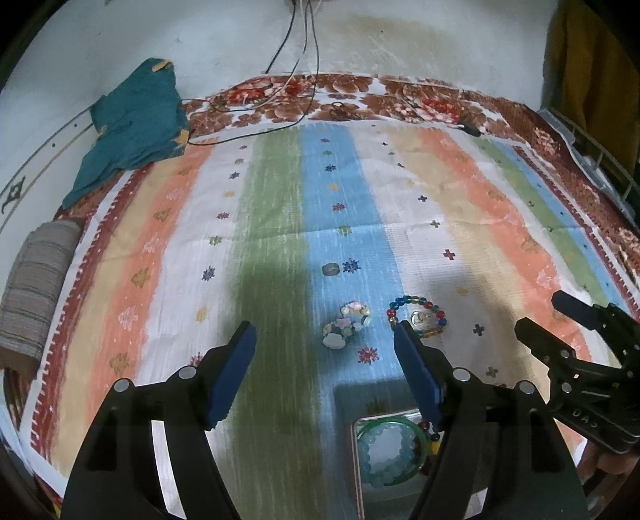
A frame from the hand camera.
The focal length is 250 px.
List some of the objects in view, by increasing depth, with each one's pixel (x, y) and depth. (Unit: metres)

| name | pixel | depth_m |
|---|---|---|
| colorful beaded bracelet | [439, 316] | 0.265 |
| colorful beaded bracelet | [355, 316] | 0.272 |
| small gray stone | [330, 269] | 0.310 |

